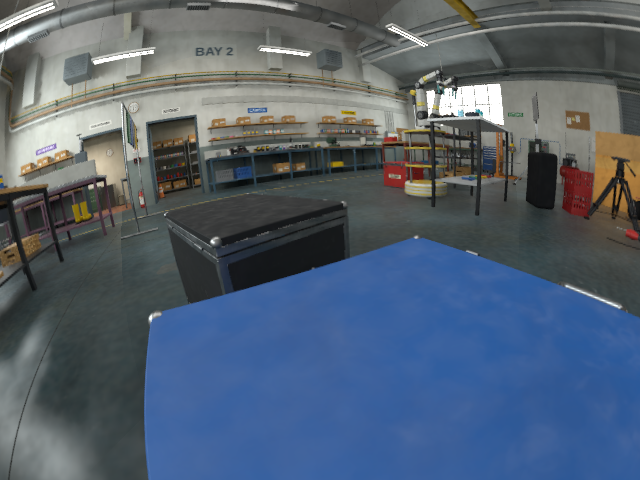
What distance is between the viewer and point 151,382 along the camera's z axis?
0.143 m

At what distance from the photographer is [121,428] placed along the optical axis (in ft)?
1.321

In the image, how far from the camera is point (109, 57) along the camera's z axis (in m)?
2.963

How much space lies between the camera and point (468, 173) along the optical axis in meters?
4.373

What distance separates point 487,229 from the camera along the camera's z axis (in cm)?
175.1

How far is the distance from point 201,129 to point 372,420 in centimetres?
708.7

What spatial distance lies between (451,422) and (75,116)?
7725 mm

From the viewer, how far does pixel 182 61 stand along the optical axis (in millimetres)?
4824

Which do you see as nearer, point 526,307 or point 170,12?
point 526,307

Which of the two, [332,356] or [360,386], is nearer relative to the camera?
[360,386]

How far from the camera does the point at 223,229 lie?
1.840 ft

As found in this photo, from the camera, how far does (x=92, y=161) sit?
2.342 meters

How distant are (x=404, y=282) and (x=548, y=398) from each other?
0.643 feet

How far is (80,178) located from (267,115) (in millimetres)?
5450

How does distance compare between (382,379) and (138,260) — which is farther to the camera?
(138,260)

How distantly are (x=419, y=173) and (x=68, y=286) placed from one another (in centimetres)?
471.5

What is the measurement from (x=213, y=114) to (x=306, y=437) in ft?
23.687

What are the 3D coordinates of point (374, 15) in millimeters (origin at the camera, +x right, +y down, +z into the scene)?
(1871, -7706, 6123)

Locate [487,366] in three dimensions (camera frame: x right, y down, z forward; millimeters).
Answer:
(121, 92, 139)

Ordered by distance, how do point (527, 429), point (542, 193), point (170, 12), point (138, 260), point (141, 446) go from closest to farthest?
point (527, 429) → point (141, 446) → point (138, 260) → point (542, 193) → point (170, 12)

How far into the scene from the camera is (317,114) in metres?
7.525

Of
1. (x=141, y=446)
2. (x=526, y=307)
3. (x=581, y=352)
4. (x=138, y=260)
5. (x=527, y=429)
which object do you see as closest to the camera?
(x=527, y=429)

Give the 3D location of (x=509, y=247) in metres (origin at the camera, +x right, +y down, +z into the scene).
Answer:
(1.275, 0.050, 1.371)
